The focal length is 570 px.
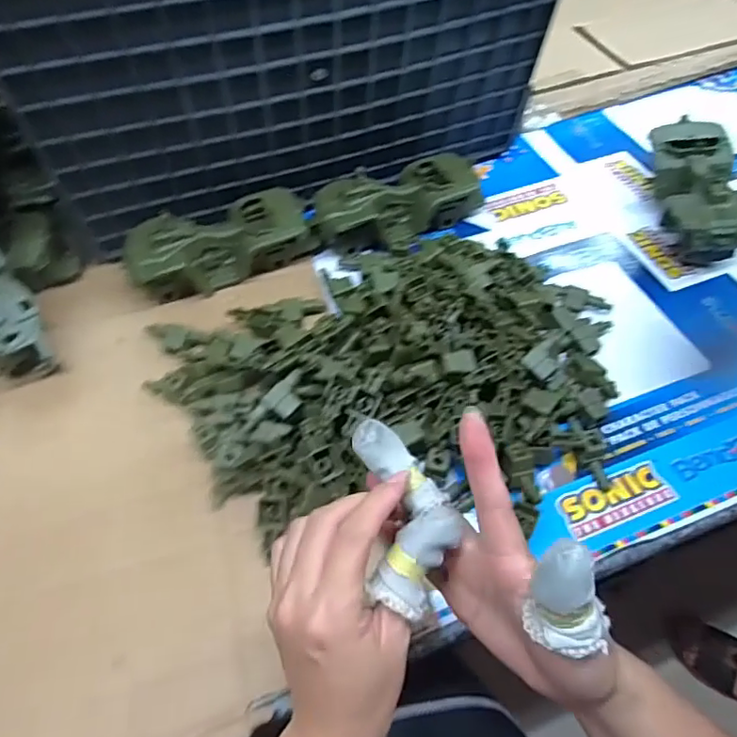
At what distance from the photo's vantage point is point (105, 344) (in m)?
0.551

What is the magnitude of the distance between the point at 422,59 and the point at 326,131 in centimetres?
10.9

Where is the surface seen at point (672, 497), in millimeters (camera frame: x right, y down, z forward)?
(234, 99, 431)

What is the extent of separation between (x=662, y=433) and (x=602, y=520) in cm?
9.9

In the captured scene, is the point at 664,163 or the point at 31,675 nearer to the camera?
the point at 31,675

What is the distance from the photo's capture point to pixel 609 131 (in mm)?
720

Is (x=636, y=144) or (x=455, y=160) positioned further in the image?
(x=636, y=144)

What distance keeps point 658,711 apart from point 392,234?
1.575ft

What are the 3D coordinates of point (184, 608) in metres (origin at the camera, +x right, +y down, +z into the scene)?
(-0.129, 0.170, 0.401)

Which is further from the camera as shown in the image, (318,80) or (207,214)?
(207,214)

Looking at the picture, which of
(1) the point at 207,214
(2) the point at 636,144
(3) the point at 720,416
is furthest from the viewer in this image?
(2) the point at 636,144

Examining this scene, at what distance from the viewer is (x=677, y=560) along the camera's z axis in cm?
114.2

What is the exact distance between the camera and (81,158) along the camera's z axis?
1.650 ft

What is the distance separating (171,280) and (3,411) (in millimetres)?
186

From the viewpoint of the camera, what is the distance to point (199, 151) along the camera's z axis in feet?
1.748

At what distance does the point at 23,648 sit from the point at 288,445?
226 millimetres

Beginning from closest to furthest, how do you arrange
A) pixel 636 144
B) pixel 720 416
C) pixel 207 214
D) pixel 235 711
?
pixel 235 711
pixel 720 416
pixel 207 214
pixel 636 144

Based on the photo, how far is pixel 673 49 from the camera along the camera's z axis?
811 millimetres

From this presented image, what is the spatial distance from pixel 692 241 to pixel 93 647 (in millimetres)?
600

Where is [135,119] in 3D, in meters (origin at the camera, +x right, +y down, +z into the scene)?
(-0.192, -0.206, 0.483)

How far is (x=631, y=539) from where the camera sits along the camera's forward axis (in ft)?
1.352

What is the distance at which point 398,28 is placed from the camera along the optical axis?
1.613 feet

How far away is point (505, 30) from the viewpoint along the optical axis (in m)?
0.543
